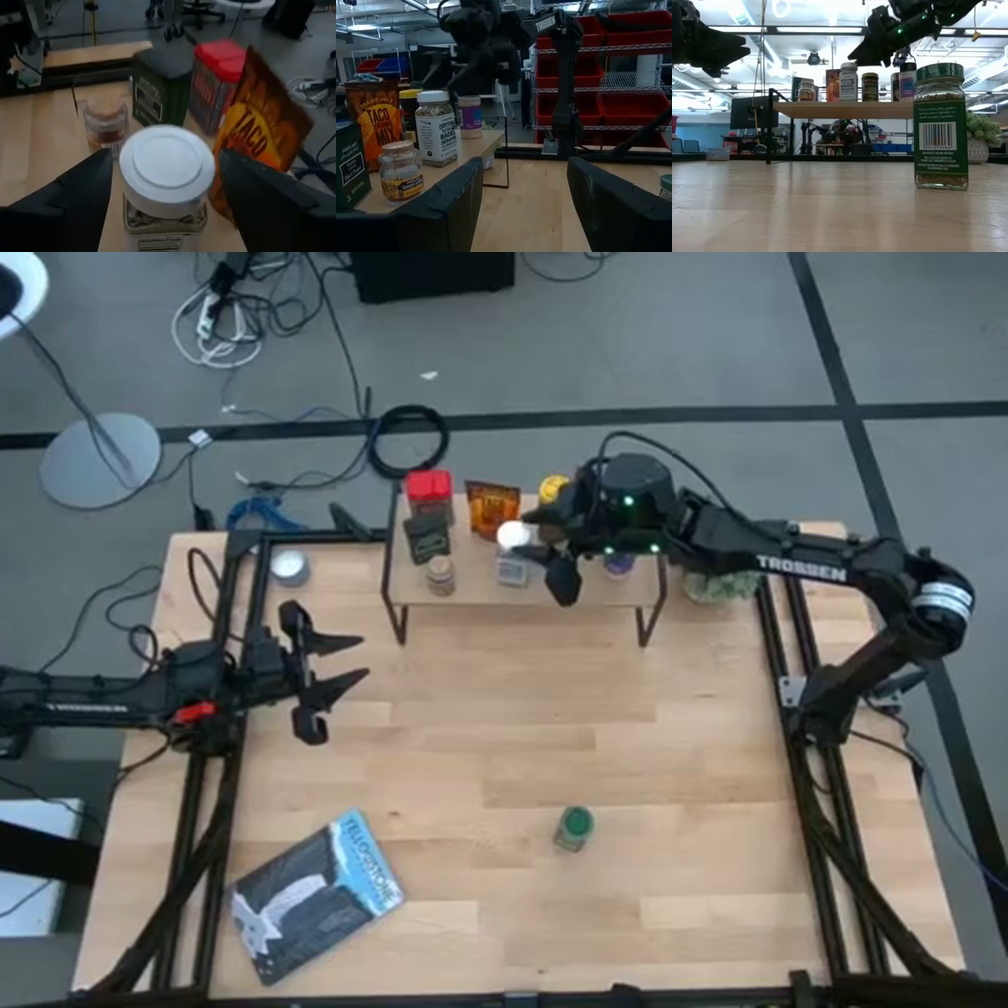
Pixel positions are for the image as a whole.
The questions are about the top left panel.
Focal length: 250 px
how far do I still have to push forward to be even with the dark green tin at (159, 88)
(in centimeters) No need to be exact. 13 centimeters more.
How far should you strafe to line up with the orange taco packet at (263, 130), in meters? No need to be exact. Looks like 0.06 meters right.
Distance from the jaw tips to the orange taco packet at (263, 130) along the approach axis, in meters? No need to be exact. Approximately 0.04 meters.
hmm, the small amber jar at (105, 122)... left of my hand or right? Should be left.
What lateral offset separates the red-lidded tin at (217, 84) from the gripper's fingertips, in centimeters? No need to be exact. Approximately 6 centimeters right.
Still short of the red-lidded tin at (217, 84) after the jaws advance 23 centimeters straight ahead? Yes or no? no
